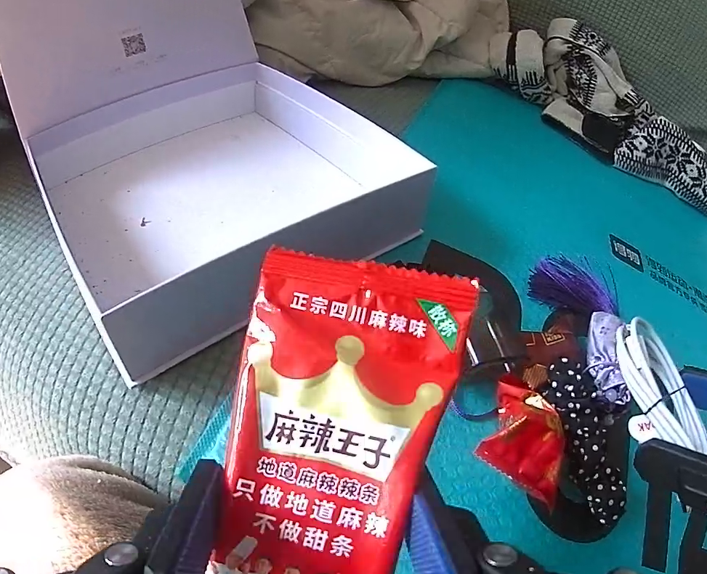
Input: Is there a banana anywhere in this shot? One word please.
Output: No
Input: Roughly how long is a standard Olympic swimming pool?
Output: An Olympic swimming pool is 50 metres long.
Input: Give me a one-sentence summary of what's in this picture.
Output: A gripper holds up a red snack packet with Chinese text in front of an open white box, with a teal bag, a patterned scarf, a white cable and small accessories on a textured green-grey surface.
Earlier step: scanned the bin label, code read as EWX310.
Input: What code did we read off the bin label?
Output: The bin label code was EWX310.
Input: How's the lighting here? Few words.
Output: Bright daylight, slightly washed out
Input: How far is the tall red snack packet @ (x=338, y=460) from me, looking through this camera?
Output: 9.9 centimeters
